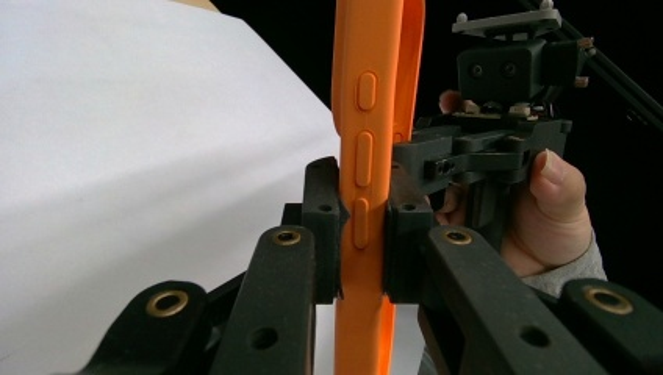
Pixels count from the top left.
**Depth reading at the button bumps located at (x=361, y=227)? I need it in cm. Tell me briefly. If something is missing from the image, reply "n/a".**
The depth of the button bumps located at (x=361, y=227) is 8.9cm.

